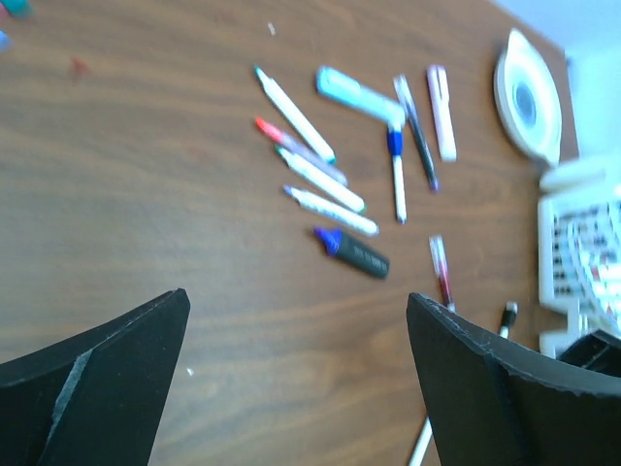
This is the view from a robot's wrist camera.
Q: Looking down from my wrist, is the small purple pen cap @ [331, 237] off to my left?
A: no
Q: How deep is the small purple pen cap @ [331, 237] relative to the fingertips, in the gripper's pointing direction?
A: It's 15.1 cm.
